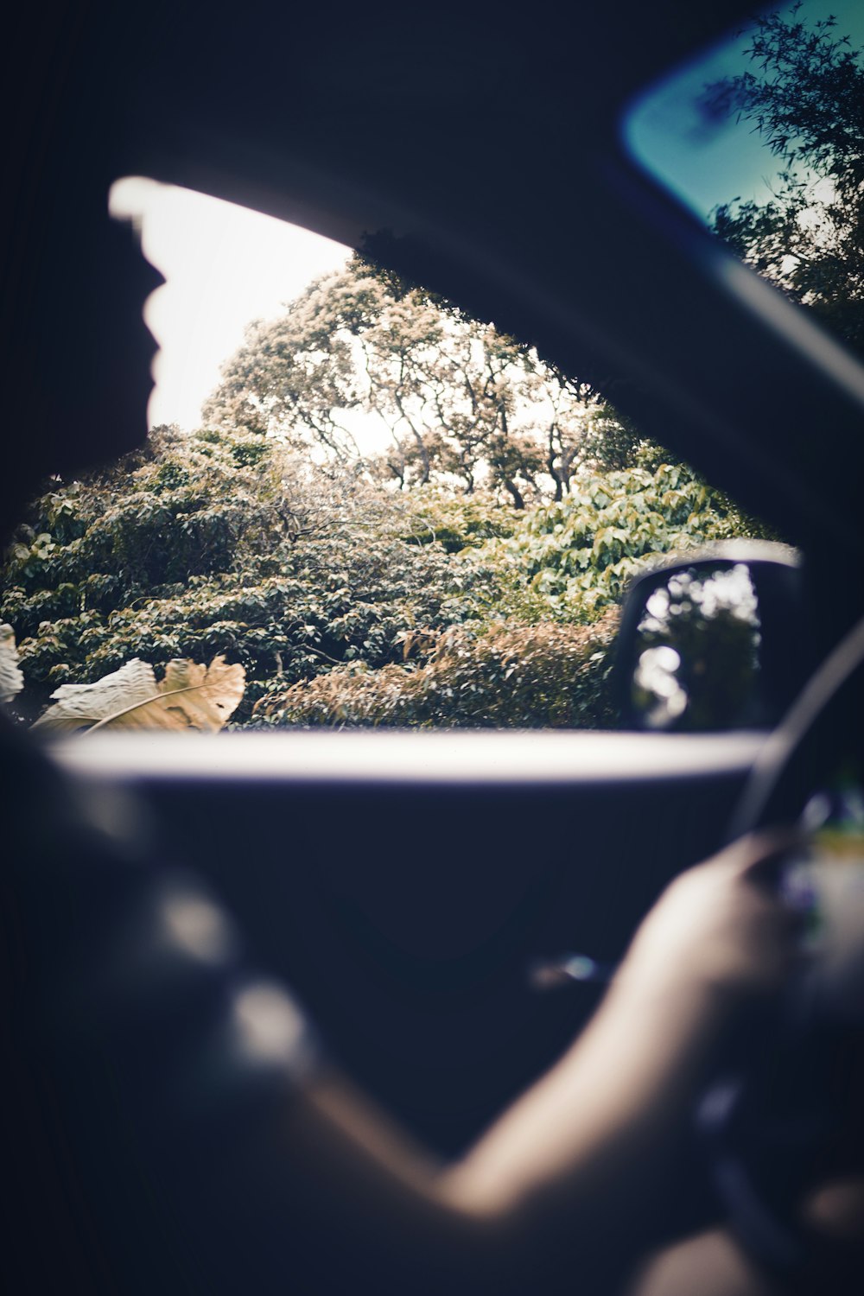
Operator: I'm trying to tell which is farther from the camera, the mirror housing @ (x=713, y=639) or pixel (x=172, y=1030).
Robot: The mirror housing @ (x=713, y=639)
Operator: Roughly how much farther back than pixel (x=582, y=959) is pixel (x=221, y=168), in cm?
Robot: Roughly 44.6 centimeters
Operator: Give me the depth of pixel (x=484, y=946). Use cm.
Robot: Roughly 85.9 centimeters
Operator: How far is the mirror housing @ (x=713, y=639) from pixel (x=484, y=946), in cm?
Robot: Roughly 40.8 centimeters
